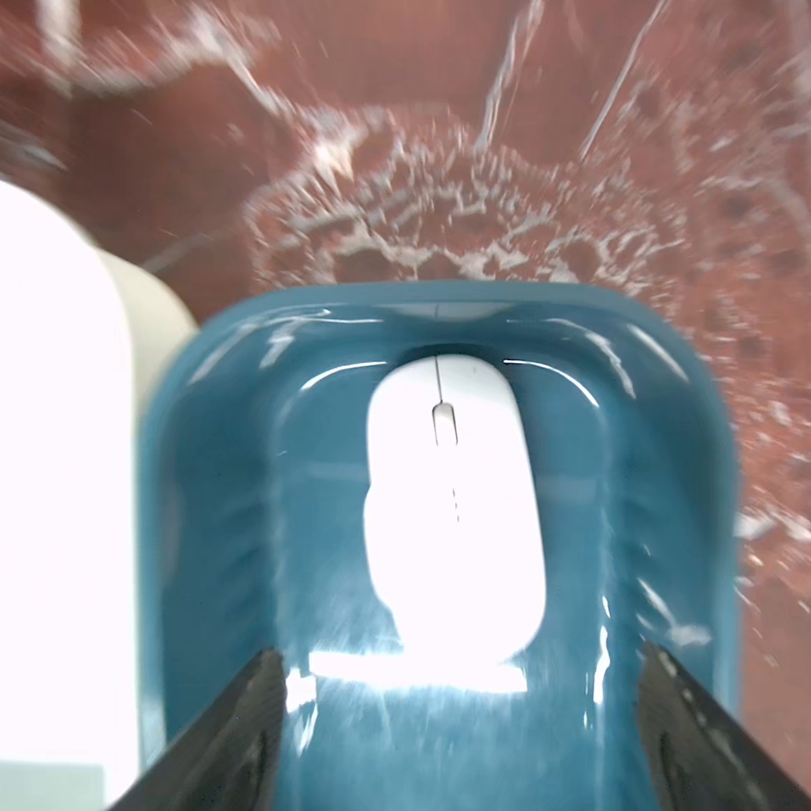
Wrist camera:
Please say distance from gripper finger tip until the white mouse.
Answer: From the fingertips, the distance to the white mouse comes to 0.073 meters.
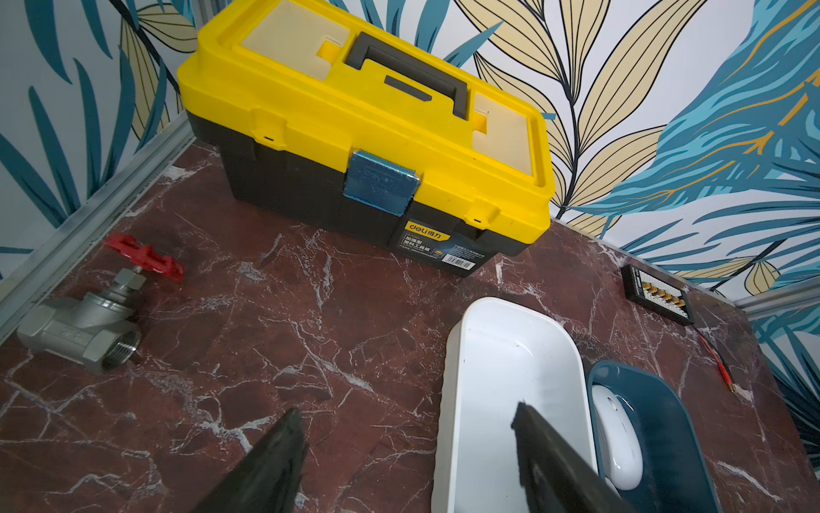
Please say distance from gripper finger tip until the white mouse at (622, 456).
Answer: From the fingertips, the distance to the white mouse at (622, 456) comes to 0.410 meters.
